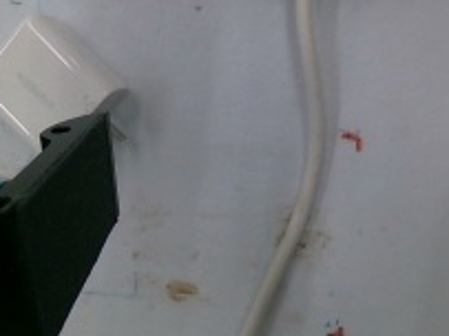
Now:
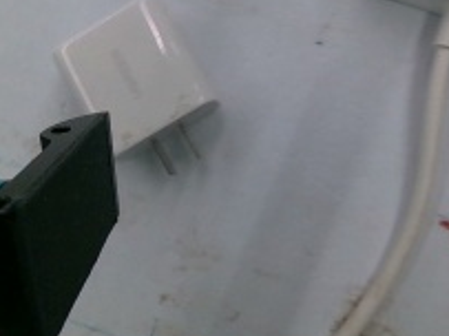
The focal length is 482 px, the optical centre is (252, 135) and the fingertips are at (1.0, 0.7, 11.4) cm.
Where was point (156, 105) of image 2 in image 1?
[68, 110]
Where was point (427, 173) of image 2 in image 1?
[317, 100]
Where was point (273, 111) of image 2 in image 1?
[176, 80]
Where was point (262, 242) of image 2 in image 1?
[199, 191]
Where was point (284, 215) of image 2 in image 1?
[211, 165]
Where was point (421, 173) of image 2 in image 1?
[312, 101]
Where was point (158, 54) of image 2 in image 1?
[58, 62]
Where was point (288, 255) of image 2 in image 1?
[224, 195]
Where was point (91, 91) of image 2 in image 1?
[13, 110]
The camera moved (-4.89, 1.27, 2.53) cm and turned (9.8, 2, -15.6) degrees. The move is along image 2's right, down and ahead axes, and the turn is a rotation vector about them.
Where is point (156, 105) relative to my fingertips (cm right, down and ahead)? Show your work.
In image 1: (68, 110)
Lens distortion: small
Corrected for the turn = (68, 110) rotated by (-9.8, -2, 15.6) degrees = (52, 140)
Parallax in x = 52 - 156 = -104 px
Pixels from centre = 52 - 252 = -200 px
Depth = (focal length × move right - pixels from centre × move ahead) / parallax = (482 × (-4.89) - (-200) × 2.53) / (-104) = (-2356.98 - (-506)) / (-104) = -1850.98 / (-104) = 17.8 cm
Right of the camera = (x - centre x) × depth / focal length = (156 - 252) × 17.8 / 482 = -3.5 cm
Down from the camera = (y - centre y) × depth / focal length = (105 - 135) × 17.8 / 482 = -1.1 cm
From the fingertips = (right, down, depth) - fingertips = (-3.5, -1.1, 17.8) - (1.0, 0.7, 11.4) = (-4.5, -1.8, 6.4) cm
Would the fingertips close on that exact spot? no
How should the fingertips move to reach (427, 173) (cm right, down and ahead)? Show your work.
In image 1: (317, 100)
Lens distortion: small
Corrected for the turn = (317, 100) rotated by (-9.8, -2, 15.6) degrees = (296, 198)
Parallax in x = 296 - 427 = -131 px
Pixels from centre = 296 - 252 = 44 px
Depth = (focal length × move right - pixels from centre × move ahead) / parallax = (482 × (-4.89) - 44 × 2.53) / (-131) = (-2356.98 - 111.32) / (-131) = -2468.3 / (-131) = 18.8 cm
Right of the camera = (x - centre x) × depth / focal length = (427 - 252) × 18.8 / 482 = 6.8 cm
Down from the camera = (y - centre y) × depth / focal length = (173 - 135) × 18.8 / 482 = 1.5 cm
From the fingertips = (right, down, depth) - fingertips = (6.8, 1.5, 18.8) - (1.0, 0.7, 11.4) = (5.8, 0.8, 7.4) cm
Would the fingertips close on that exact spot? no
